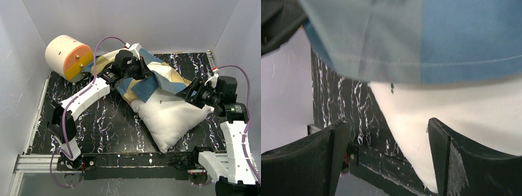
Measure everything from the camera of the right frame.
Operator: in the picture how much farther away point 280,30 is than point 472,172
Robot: Around 15 centimetres, I think.
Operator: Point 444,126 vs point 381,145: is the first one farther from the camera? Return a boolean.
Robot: False
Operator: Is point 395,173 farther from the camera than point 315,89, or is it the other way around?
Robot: Point 315,89 is deeper.
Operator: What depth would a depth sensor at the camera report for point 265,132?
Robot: The depth is 77 centimetres.
